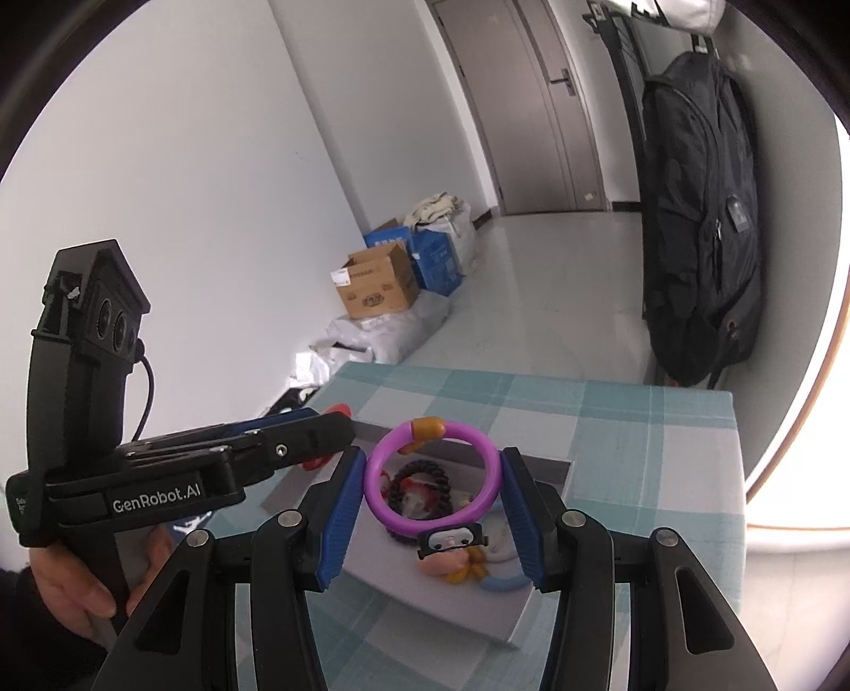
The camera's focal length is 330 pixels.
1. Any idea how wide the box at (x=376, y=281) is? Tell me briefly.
About 28.9 centimeters across.
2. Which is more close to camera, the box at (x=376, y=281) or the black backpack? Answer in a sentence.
The black backpack is closer to the camera.
